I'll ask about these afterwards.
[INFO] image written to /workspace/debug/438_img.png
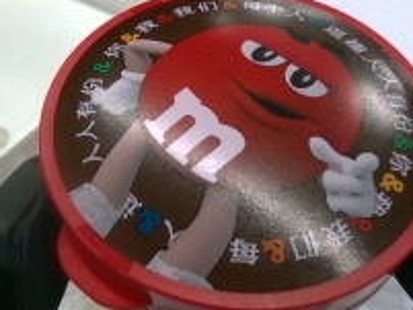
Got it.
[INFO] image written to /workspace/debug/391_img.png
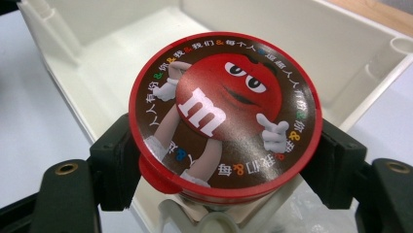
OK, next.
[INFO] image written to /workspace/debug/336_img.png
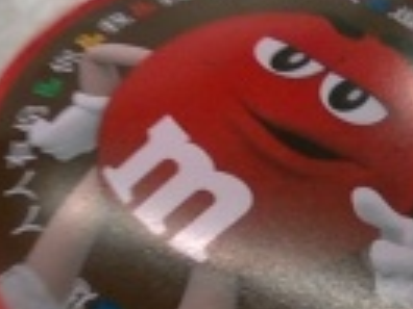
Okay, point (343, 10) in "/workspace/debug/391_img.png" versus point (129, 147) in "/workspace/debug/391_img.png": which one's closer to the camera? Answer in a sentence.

Point (129, 147) in "/workspace/debug/391_img.png" is closer.

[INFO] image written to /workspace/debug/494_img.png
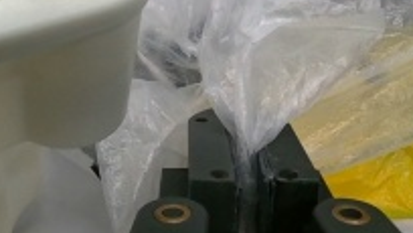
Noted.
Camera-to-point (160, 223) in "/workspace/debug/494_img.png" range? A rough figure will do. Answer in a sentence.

The depth is 3 inches.

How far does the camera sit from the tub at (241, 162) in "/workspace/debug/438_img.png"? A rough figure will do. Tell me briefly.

Maybe 3 inches.

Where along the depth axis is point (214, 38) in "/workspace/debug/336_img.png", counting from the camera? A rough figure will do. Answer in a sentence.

It's 3 inches away.

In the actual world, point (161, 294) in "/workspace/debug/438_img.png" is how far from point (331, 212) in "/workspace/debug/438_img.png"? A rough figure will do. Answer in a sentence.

I get 1 inch.

